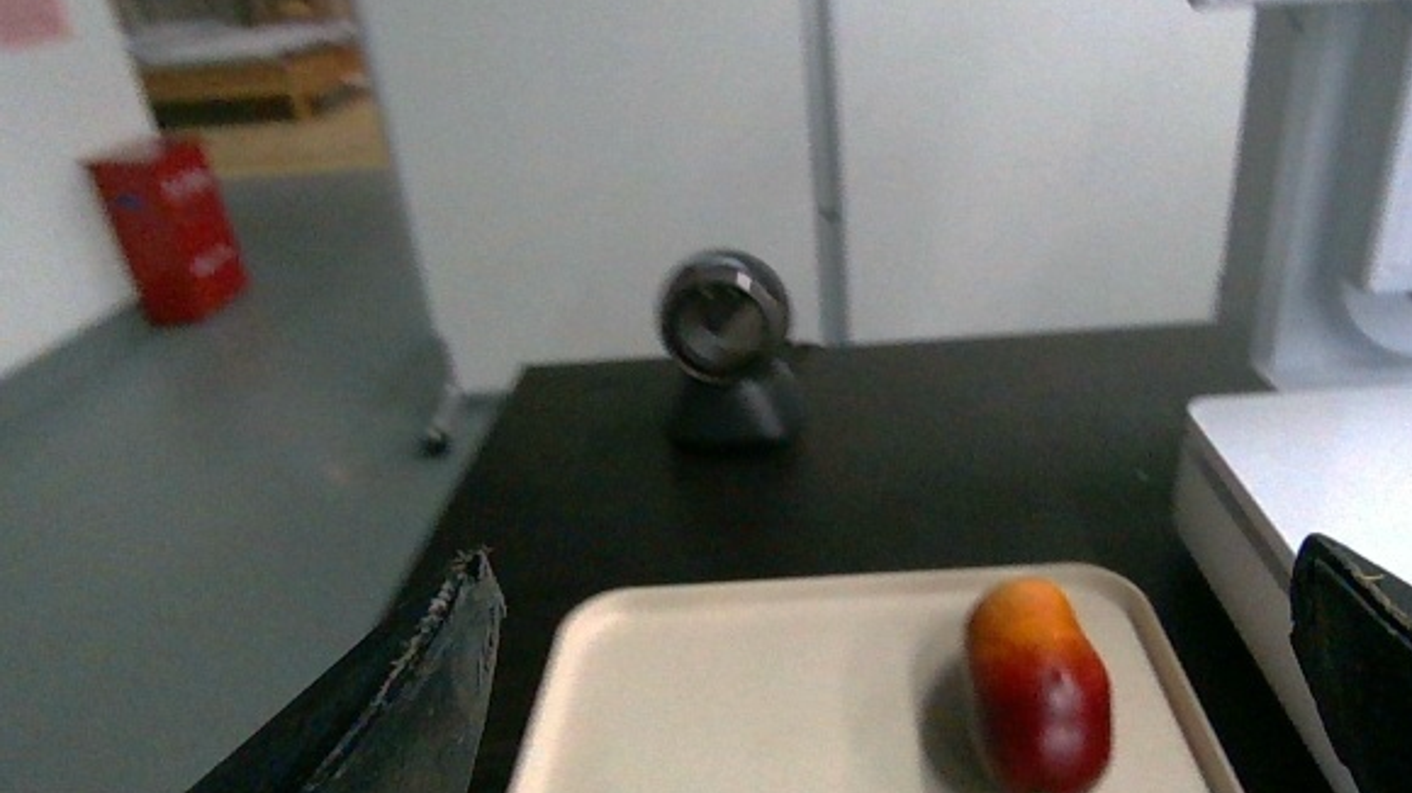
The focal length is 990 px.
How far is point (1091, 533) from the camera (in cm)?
56.9
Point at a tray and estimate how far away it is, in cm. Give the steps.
Pixel: (748, 752)
Endpoints: (524, 743), (1216, 743)
Size in the image = 1216 - 524 = 692 px
Actual size ≈ 30.5 cm
Distance from the camera = focal length · actual size / size in the image = 990 · 30.5 / 692 = 43.6 cm
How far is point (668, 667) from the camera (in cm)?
49.9
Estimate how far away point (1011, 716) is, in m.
0.394
